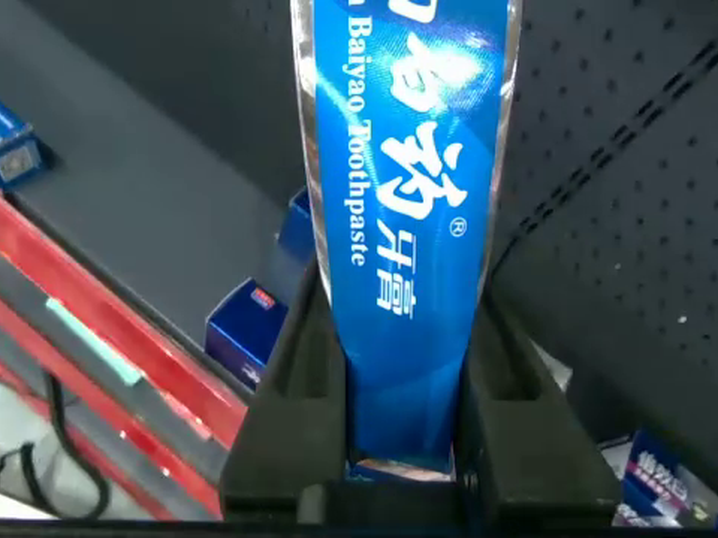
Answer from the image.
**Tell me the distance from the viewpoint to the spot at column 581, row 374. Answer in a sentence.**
The camera is separated from the spot at column 581, row 374 by 43.2 centimeters.

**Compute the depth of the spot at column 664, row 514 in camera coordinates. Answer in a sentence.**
The scene depth at the spot at column 664, row 514 is 31.1 centimeters.

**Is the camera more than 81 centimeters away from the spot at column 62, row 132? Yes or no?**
no

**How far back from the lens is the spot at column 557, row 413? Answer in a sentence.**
The distance between the lens and the spot at column 557, row 413 is 7.9 centimeters.

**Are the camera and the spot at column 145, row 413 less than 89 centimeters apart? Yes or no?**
yes

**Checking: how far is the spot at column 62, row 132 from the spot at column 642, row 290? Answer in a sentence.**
In the real scene, the spot at column 62, row 132 and the spot at column 642, row 290 are separated by 49.8 centimeters, point to point.

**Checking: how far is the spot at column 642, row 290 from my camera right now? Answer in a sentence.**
The scene depth at the spot at column 642, row 290 is 44.6 centimeters.

